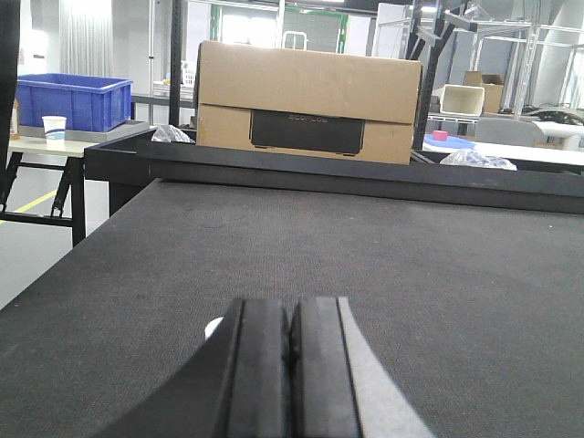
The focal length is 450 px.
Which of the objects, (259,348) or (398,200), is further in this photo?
(398,200)

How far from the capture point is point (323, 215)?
0.810 metres

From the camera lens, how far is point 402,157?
3.182ft

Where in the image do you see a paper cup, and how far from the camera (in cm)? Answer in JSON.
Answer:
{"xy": [54, 128], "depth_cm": 142.2}

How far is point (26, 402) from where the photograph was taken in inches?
12.49

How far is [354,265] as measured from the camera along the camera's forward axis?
602 millimetres

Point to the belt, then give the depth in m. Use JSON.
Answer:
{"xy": [365, 256], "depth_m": 0.638}

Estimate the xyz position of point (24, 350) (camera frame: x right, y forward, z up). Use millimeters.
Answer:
(-213, 376, -124)

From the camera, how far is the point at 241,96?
0.932 m

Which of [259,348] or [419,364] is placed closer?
[259,348]

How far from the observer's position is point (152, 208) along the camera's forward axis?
31.06 inches

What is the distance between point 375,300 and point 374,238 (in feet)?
0.705

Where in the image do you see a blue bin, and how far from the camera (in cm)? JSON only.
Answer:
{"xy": [74, 99], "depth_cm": 149.9}

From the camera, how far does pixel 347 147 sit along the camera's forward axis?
37.77 inches

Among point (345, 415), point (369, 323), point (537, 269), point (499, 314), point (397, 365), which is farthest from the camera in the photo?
point (537, 269)

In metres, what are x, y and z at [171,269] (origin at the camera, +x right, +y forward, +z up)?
(-0.134, 0.547, -0.084)

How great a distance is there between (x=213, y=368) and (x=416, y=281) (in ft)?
1.727

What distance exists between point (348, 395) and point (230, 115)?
90.0cm

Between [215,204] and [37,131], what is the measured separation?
3.401ft

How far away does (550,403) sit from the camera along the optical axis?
0.362m

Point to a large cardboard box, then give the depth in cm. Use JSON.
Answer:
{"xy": [306, 101], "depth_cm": 93.3}
